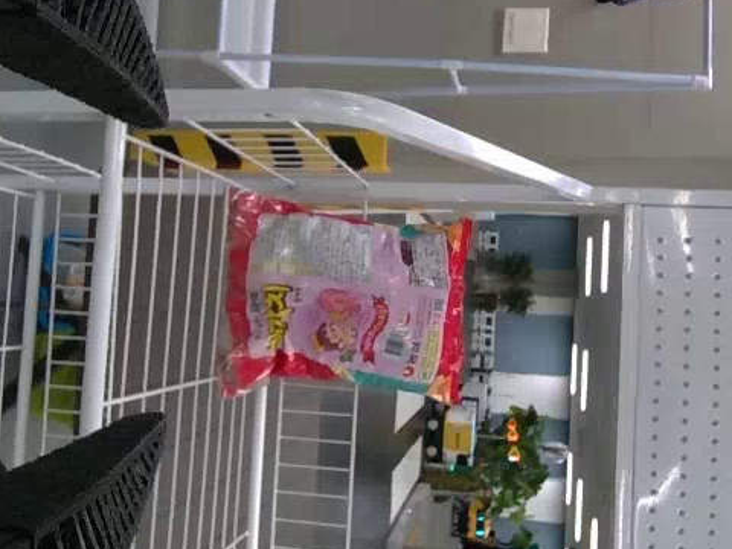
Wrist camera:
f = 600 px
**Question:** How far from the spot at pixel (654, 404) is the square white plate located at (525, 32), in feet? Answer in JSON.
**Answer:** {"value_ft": 4.3}

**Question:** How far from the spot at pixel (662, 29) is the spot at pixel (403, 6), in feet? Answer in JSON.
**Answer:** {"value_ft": 2.3}

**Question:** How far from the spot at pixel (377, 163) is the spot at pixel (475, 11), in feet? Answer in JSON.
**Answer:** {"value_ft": 1.6}

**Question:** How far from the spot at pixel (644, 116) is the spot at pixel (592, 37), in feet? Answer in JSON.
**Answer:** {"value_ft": 0.8}

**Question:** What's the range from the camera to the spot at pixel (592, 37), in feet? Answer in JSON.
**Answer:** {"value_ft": 5.0}

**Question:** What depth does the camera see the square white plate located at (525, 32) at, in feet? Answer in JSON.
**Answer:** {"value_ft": 5.1}

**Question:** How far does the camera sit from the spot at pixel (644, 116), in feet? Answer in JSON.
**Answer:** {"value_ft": 4.9}

